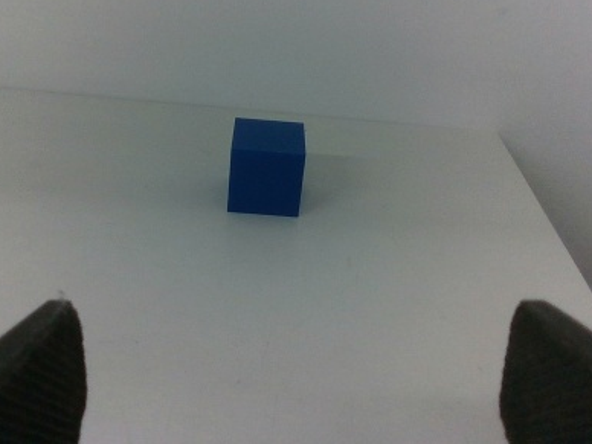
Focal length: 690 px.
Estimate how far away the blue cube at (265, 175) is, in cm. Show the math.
Actual size: about 6.8 cm
Endpoints: (263, 214), (270, 121)
Apparent size = sqrt((270 - 263)^2 + (214 - 121)^2) = 93 px
Distance = focal length * actual size / apparent size = 690 * 6.8 / 93 = 50.5 cm
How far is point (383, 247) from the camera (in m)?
0.467
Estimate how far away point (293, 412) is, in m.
0.335
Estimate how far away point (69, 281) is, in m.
0.407
